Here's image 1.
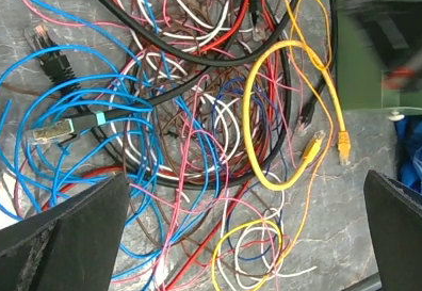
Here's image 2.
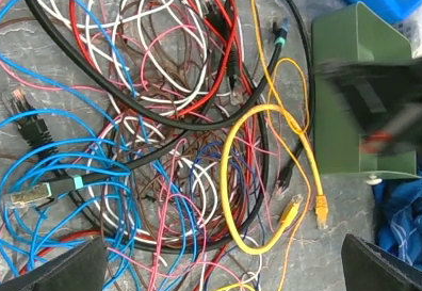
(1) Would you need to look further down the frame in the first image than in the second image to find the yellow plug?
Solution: No.
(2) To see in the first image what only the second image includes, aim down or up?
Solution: Up.
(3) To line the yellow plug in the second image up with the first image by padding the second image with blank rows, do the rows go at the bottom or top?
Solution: Bottom.
